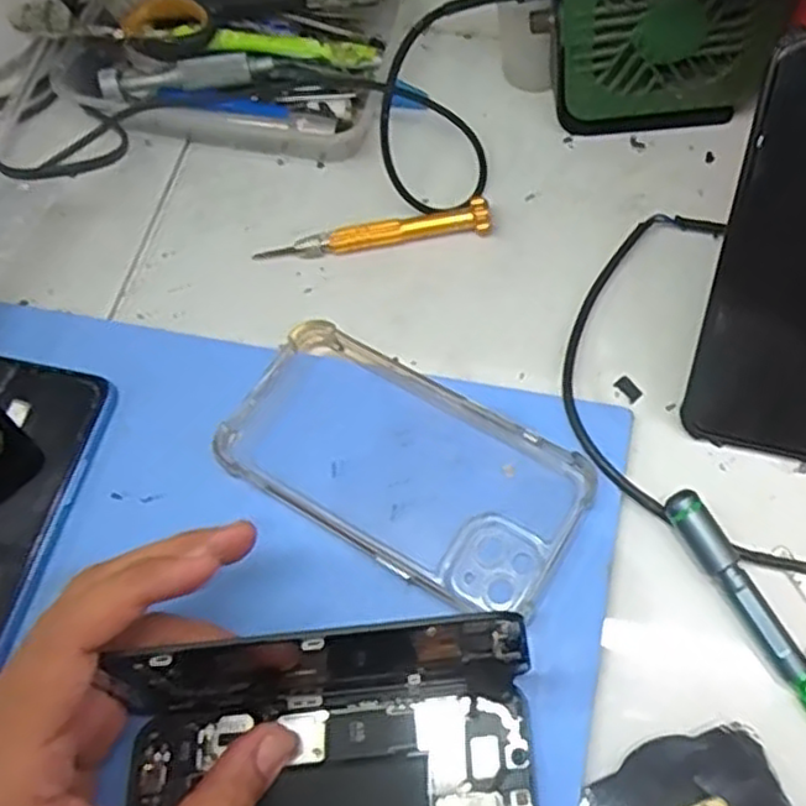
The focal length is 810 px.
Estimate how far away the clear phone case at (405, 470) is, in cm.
34.3
